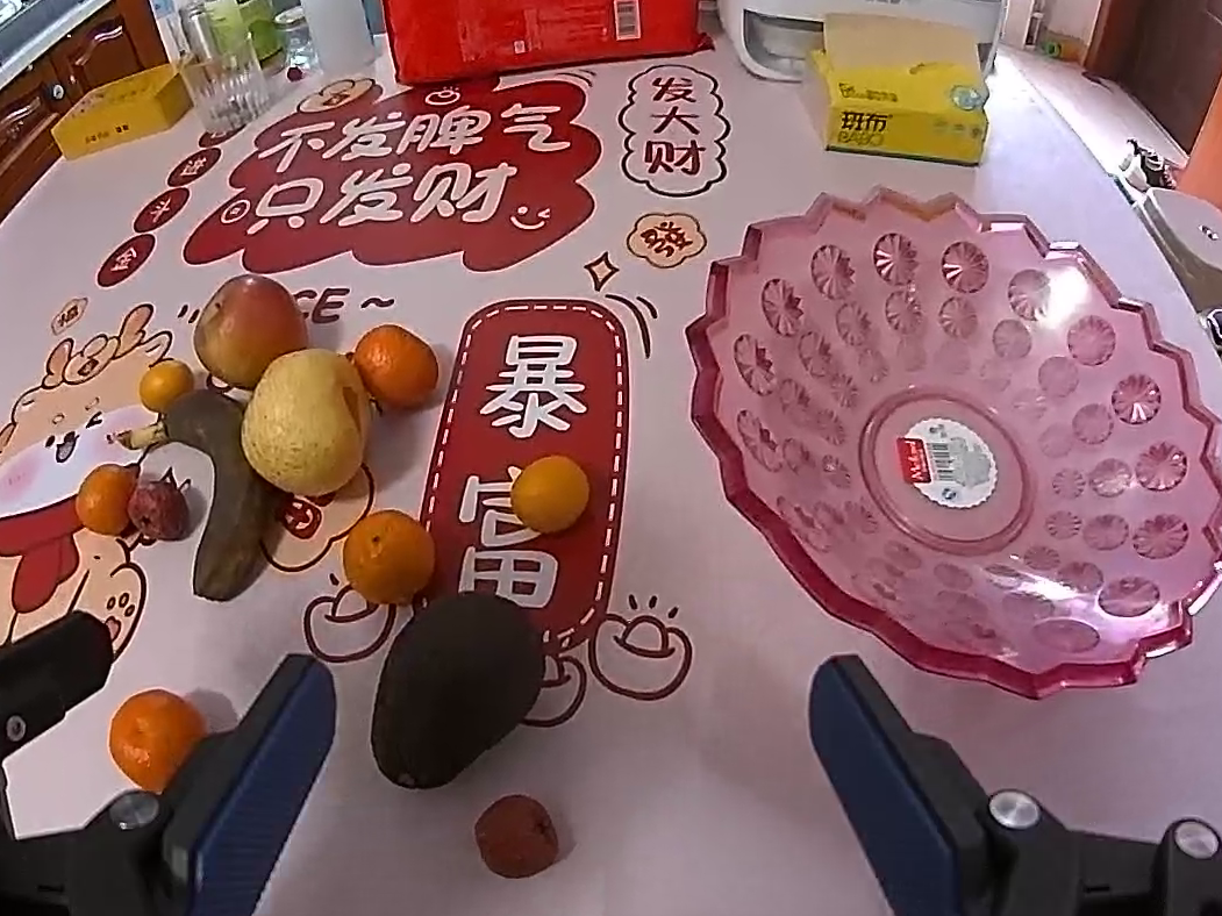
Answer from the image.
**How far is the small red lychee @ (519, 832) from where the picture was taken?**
Roughly 23 cm

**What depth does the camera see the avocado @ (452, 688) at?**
Roughly 24 cm

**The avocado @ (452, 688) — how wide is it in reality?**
Roughly 5 cm

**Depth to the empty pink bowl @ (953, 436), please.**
Roughly 33 cm

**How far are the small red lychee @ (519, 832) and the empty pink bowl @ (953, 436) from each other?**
Roughly 28 cm

